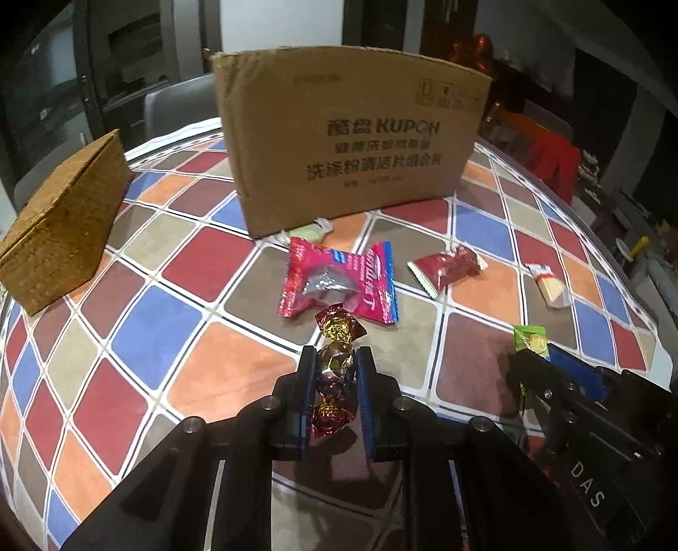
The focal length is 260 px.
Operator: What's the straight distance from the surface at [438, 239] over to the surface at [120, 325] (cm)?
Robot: roughly 28.6 cm
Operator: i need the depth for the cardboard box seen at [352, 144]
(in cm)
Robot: roughly 17.1 cm
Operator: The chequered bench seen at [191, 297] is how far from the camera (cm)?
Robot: roughly 17.5 cm
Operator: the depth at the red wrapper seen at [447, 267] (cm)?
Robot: roughly 17.9 cm
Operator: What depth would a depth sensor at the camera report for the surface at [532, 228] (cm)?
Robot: roughly 25.2 cm
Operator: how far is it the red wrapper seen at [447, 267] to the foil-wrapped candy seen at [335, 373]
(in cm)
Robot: roughly 12.3 cm
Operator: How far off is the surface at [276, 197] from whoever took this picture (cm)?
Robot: roughly 18.3 cm
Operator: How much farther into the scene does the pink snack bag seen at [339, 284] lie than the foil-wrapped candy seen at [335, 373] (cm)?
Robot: roughly 5.4 cm
